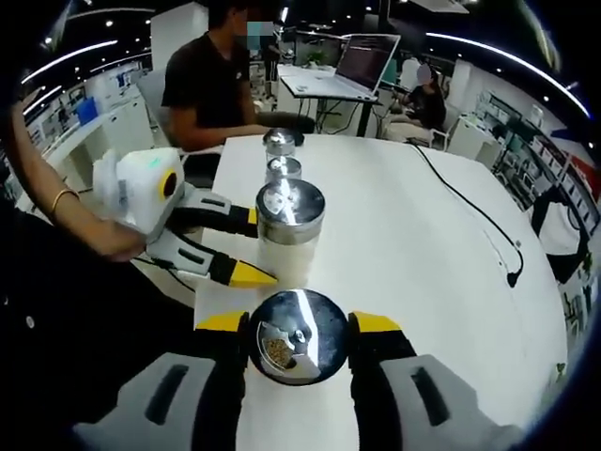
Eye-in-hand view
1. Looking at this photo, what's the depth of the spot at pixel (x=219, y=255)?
17.6 cm
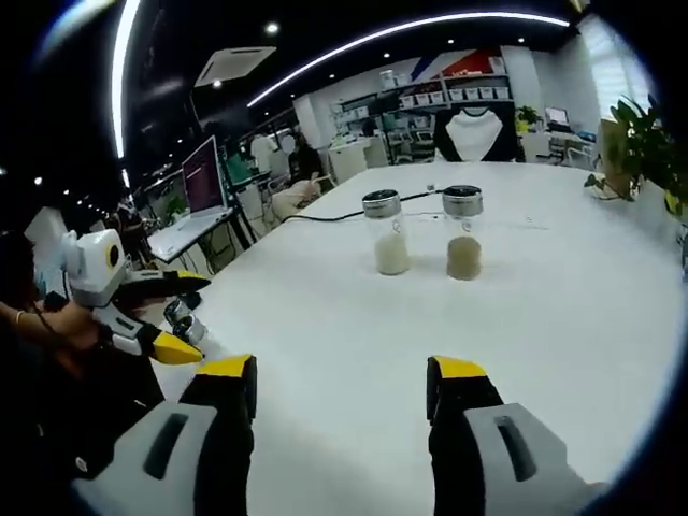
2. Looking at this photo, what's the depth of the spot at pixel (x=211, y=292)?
47.9 cm
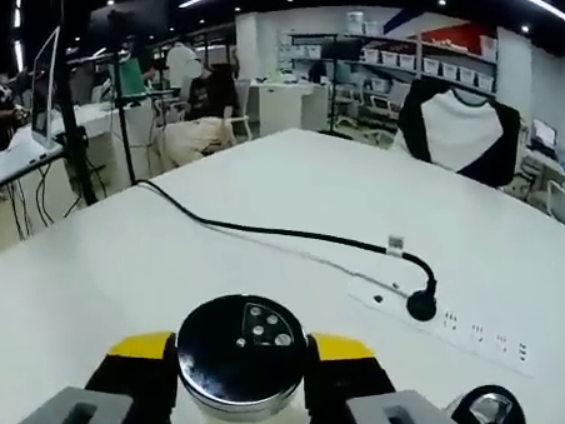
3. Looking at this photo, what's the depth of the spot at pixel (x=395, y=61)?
376.5 cm
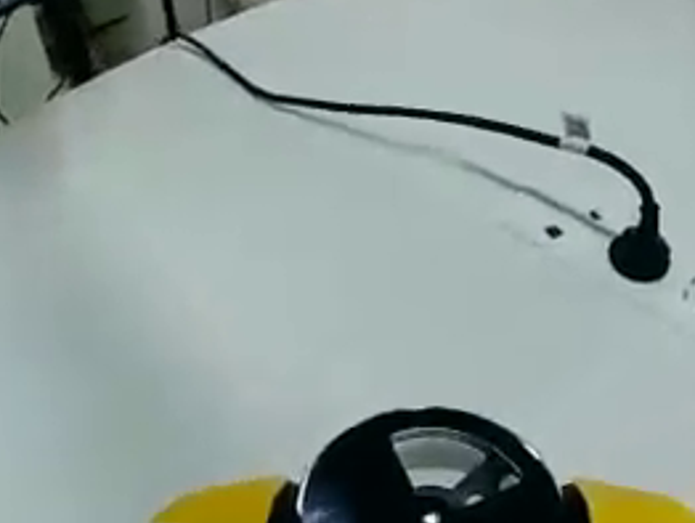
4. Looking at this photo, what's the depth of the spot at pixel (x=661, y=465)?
21.1 cm
